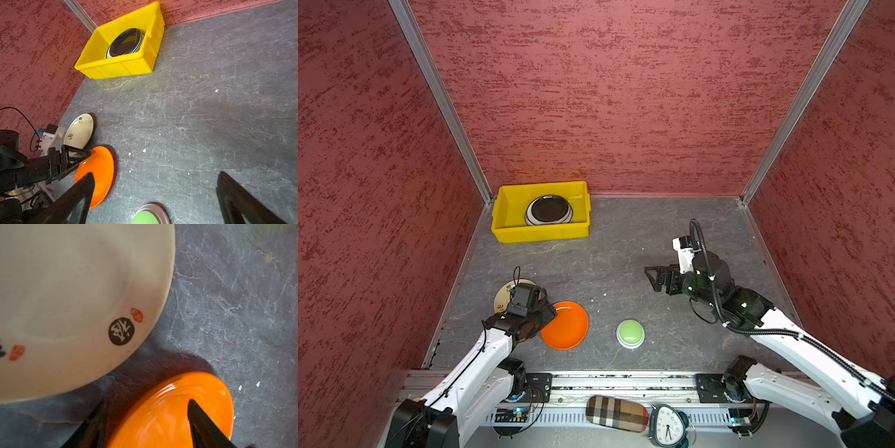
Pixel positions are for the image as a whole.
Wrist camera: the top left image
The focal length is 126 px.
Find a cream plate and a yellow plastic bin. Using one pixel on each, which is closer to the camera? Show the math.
Cream plate: pixel (79, 130), depth ≈ 50.3 cm
Yellow plastic bin: pixel (119, 65), depth ≈ 45.3 cm
Compare the depths: 45.3 < 50.3
Closer: yellow plastic bin
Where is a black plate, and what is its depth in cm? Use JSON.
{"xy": [126, 40], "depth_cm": 52.6}
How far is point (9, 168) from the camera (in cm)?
26.6
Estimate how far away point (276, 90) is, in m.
0.265
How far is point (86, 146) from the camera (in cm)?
45.2
